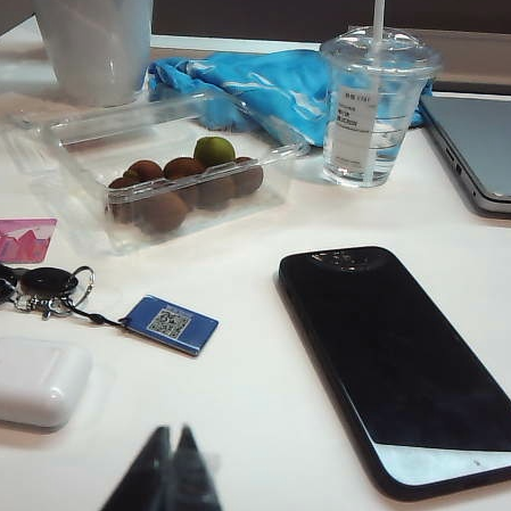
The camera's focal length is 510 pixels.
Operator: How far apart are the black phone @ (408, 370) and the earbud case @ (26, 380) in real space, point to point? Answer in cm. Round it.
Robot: roughly 19cm
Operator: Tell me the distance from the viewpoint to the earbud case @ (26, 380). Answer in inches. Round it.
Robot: roughly 9in
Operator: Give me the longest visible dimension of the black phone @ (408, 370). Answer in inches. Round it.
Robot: roughly 6in
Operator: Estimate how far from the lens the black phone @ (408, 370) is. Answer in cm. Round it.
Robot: roughly 27cm
